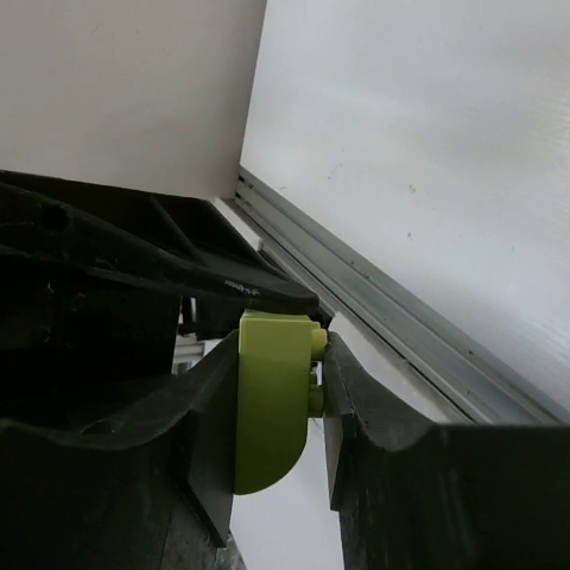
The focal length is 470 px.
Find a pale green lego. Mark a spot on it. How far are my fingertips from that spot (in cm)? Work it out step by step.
Where the fingertips would meet: at (284, 341), depth ≈ 14.9 cm
Pale green lego: at (277, 392), depth ≈ 12.3 cm
Ahead = object depth - fingertip depth = 12.3 - 14.9 = -2.6 cm
Right of the fingertips ≈ -0.1 cm
Down from the fingertips ≈ 1.0 cm
Distance = √(ahead² + right² + down²) = √((-2.6)² + (-0.1)² + 1.0²) = 2.8 cm
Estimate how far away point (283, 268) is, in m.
0.619
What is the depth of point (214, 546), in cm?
9.1
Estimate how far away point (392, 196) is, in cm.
43.3
